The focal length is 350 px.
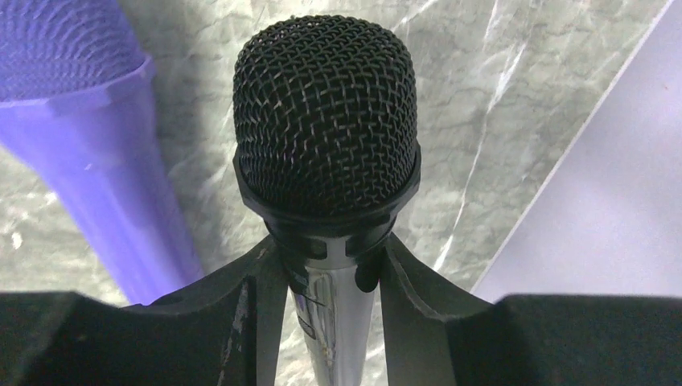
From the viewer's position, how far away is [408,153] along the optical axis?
0.286ft

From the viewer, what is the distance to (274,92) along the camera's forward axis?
7.3 cm

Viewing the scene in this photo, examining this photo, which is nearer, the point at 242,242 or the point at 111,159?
the point at 111,159

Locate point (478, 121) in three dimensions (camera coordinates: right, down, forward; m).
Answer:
(0.065, -0.034, 0.171)

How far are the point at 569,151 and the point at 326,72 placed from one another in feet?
0.604

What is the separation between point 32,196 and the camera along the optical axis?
14.9 cm

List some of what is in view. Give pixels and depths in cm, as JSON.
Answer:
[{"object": "table", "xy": [499, 72], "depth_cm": 15.8}, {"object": "black microphone", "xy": [325, 121], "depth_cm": 7.4}, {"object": "purple microphone", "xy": [88, 104], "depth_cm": 9.3}]

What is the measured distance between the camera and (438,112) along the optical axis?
0.164 m

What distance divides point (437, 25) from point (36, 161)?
0.146 m

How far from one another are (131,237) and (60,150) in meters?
0.041

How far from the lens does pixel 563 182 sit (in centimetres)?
21.3

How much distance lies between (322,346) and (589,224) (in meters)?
0.178

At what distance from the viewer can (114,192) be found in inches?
4.53

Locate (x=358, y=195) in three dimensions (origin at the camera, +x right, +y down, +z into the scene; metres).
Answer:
(0.003, 0.001, 0.082)

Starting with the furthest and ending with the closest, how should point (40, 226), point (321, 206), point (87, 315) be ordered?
1. point (40, 226)
2. point (321, 206)
3. point (87, 315)

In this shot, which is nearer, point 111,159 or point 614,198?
point 111,159

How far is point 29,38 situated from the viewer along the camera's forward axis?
8.2 cm

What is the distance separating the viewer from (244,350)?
76 mm
